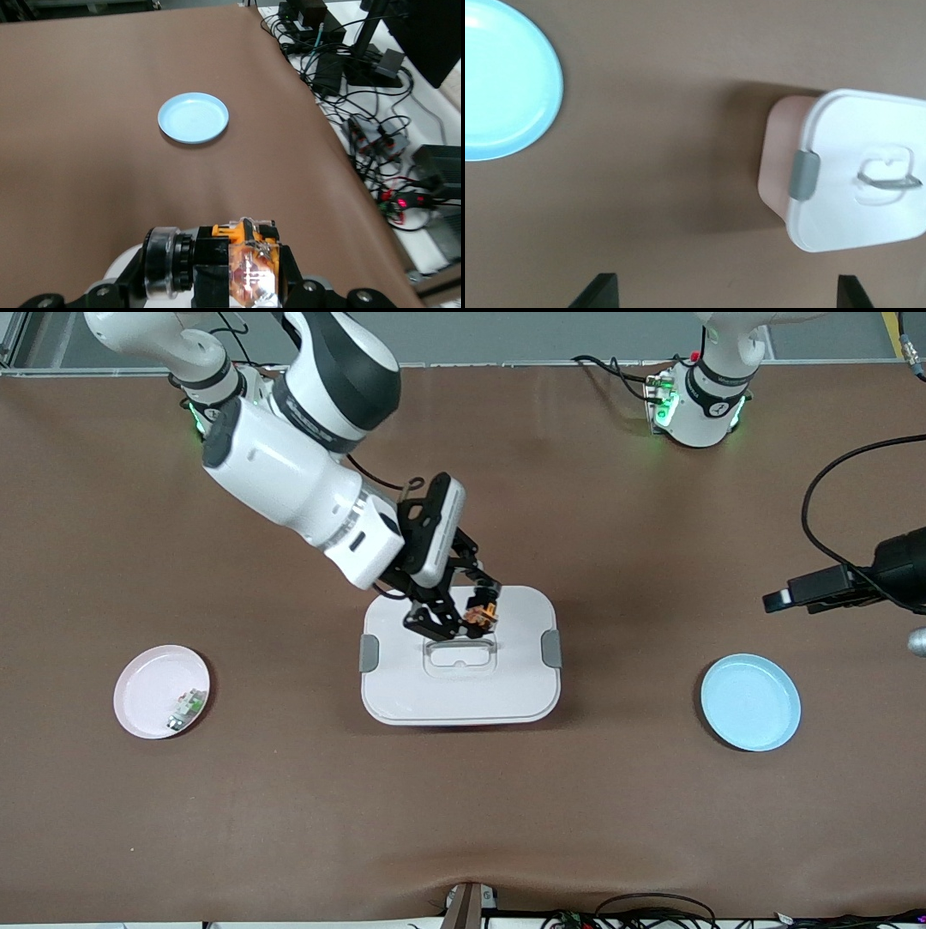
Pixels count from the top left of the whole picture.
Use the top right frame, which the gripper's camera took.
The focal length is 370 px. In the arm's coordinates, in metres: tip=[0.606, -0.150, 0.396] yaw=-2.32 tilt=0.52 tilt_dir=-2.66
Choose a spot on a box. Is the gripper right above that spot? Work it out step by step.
Box: at (862, 164)
Spot straight below the gripper: (602, 138)
Error right in the picture ≈ 0.332 m
Error up in the picture ≈ -0.053 m
Picture right, in the arm's axes = (cos(yaw), sin(yaw)) = (cos(-2.32), sin(-2.32)) = (-0.681, -0.732)
Picture up, in the arm's axes = (-sin(yaw), cos(yaw)) = (0.732, -0.681)
Move = error right * picture right + error up * picture up = 0.332 * (-0.681, -0.732) + (-0.053) * (0.732, -0.681) = (-0.265, -0.207) m
Target = tip + move = (0.606, -0.150) + (-0.265, -0.207) = (0.341, -0.357) m
Distance to move = sqrt((-0.265)^2 + (-0.207)^2) = 0.336 m
Lined up (within 0.02 m)? 0.336 >= 0.02, so no
